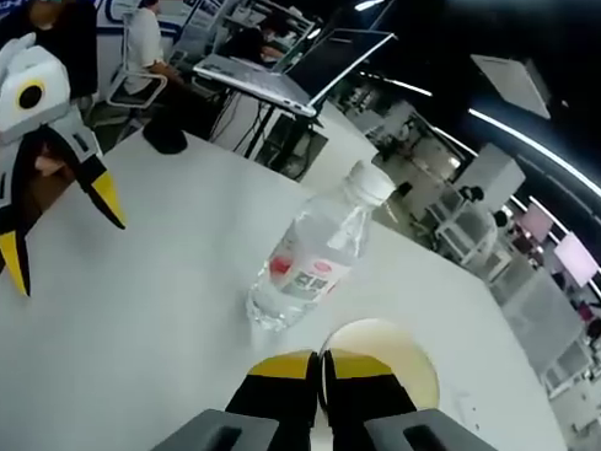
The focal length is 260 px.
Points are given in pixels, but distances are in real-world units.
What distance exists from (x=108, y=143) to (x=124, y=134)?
0.183 m

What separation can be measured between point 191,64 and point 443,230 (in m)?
3.701

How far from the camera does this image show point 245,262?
29.7 cm

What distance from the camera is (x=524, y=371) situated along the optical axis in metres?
0.459

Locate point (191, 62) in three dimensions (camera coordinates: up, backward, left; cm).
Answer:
(216.0, -273.9, 148.2)

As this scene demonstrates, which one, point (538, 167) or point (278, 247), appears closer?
point (278, 247)

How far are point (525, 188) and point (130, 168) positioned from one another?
5563mm

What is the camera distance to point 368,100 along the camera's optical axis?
4653mm

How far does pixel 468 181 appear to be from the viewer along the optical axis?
4.119 m

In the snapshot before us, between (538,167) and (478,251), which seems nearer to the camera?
(478,251)

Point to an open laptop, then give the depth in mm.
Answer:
(293, 70), 682 mm

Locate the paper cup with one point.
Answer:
[391, 364]

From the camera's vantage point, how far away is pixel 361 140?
1.809 meters

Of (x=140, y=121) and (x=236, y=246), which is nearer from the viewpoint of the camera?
(x=236, y=246)

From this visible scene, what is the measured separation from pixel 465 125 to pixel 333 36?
16.338 feet

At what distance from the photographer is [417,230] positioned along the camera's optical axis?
337.6cm

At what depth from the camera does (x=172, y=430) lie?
12.3cm

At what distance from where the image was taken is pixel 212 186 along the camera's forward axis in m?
0.376

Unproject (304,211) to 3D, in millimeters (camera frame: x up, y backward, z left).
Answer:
(10, -197, -3)
